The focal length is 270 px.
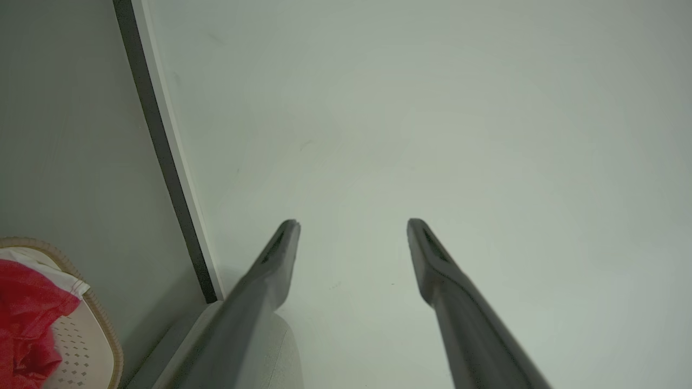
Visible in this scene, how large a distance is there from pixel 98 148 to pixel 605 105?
991 mm

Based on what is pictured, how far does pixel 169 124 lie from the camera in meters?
0.581

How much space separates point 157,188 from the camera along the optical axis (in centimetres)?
61.8

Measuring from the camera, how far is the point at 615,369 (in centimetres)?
82.7

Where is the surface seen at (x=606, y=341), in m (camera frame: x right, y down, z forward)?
(0.807, 0.421, 0.771)

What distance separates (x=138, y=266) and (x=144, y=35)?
48.5cm

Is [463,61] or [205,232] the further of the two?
[205,232]

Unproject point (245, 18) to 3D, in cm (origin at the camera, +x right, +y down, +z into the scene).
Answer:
(-19.3, -35.9, 48.6)

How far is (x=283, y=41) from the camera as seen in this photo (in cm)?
50.0

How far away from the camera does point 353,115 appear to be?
21.80 inches

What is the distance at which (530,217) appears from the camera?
62.6 centimetres

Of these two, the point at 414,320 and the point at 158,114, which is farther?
the point at 414,320

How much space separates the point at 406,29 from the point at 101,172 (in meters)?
0.632

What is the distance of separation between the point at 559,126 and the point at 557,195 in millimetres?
163

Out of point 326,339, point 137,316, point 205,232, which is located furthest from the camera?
point 326,339

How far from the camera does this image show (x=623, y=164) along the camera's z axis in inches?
21.64

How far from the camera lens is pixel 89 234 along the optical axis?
0.459 metres

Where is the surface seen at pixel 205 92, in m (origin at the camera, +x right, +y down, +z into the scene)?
(-0.304, -0.246, 0.554)

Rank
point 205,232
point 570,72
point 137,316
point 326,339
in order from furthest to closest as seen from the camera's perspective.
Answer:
point 326,339 > point 205,232 > point 137,316 > point 570,72

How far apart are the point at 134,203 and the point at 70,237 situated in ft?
0.472

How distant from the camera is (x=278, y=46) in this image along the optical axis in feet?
1.655

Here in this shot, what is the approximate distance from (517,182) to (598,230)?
25.9 cm

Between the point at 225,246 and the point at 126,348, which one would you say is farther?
the point at 225,246
